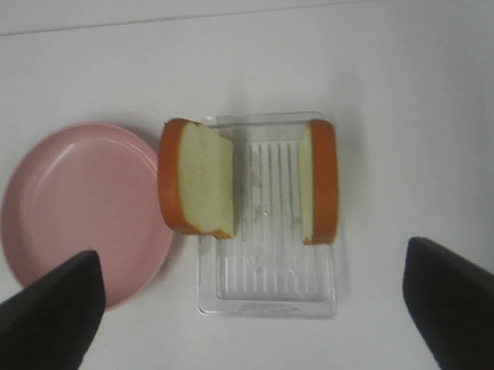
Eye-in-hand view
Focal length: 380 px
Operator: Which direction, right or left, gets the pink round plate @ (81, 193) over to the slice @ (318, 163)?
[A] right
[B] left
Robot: A
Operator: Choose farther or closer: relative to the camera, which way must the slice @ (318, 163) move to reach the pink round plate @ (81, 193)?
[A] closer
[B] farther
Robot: B
